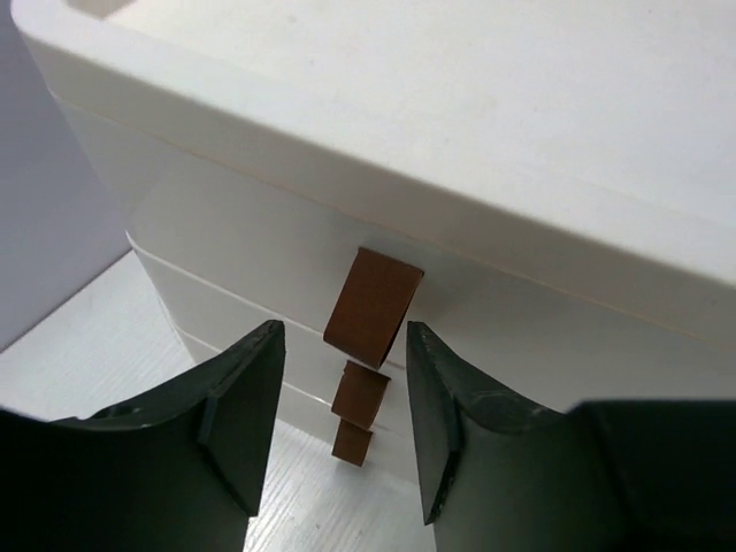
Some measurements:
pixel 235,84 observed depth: 0.12 m.
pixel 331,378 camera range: 0.22 m.
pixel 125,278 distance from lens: 0.37 m.
